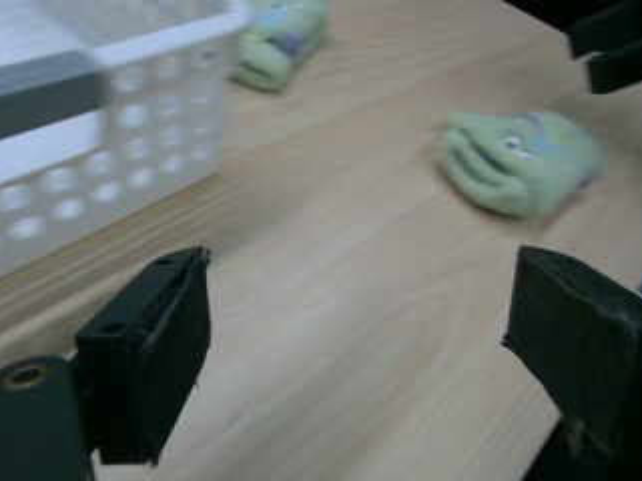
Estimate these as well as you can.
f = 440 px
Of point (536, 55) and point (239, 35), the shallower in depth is point (239, 35).
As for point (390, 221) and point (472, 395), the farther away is point (390, 221).
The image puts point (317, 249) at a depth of 20.2 cm.
